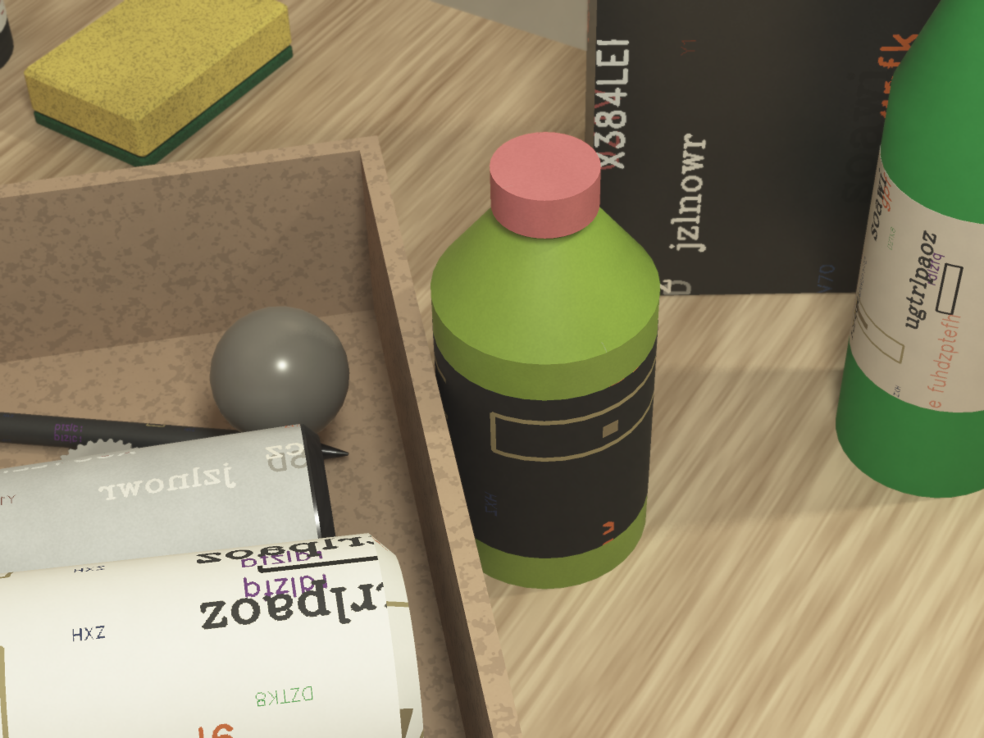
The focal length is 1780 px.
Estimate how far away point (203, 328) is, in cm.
63.5
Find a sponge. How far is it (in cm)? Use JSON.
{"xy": [157, 72], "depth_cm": 71.1}
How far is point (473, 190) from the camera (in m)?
0.697
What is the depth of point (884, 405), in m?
0.561
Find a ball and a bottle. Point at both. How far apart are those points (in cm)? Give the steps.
Ball: at (279, 371), depth ≈ 52.7 cm
Bottle: at (548, 368), depth ≈ 48.7 cm
Gap in the image plane ≈ 7.9 cm
Depth gap = 52.7 - 48.7 = 4.0 cm
Straight-line distance = √(gap in the image plane² + depth gap²) = √(7.9² + 4.0²) = 8.9 cm
